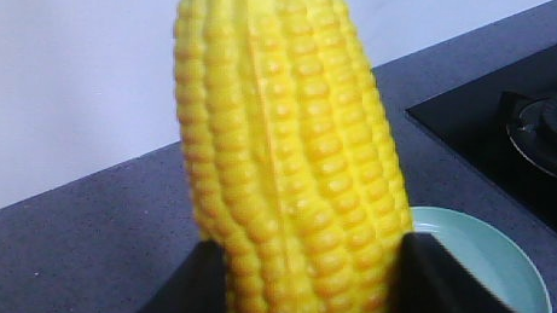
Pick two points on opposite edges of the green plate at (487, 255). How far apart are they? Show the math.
Real size ~ 14.5 cm
Endpoints: (429, 206), (550, 307)
Size in the image = sqrt((550 - 429)**2 + (307 - 206)**2) = 158 px
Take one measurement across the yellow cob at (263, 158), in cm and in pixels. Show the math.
Real size ~ 4.1 cm
Endpoints: (187, 170), (392, 139)
Size in the image = sqrt((392 - 187)**2 + (170 - 139)**2) = 207 px
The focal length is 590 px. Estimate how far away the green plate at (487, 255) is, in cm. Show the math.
Distance = focal length * real size / size in the image = 590 * 14.5 / 158 = 54.1 cm
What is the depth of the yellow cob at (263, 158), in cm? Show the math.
Distance = focal length * real size / size in the image = 590 * 4.1 / 207 = 11.7 cm
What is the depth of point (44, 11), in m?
0.528
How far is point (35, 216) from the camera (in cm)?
60.7
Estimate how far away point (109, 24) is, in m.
0.568
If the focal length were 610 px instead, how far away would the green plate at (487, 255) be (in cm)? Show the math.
Distance = focal length * real size / size in the image = 610 * 14.5 / 158 = 56.0 cm
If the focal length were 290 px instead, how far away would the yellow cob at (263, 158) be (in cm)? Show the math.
Distance = focal length * real size / size in the image = 290 * 4.1 / 207 = 5.7 cm
